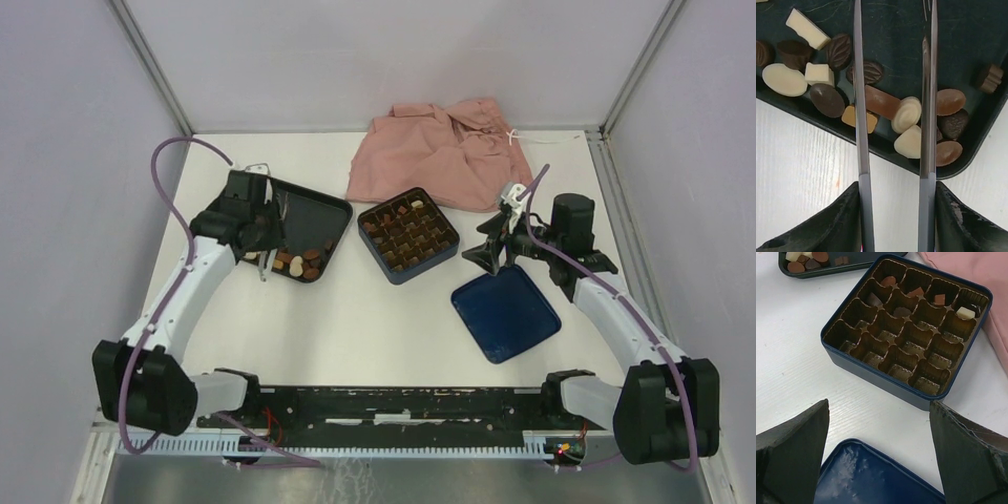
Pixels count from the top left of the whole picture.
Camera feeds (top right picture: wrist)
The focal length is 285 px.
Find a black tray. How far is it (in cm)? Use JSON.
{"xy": [987, 31], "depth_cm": 27.4}
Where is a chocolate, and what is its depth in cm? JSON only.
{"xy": [906, 115], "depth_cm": 27.2}
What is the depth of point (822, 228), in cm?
8.5
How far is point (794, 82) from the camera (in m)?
0.256
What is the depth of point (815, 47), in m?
0.250
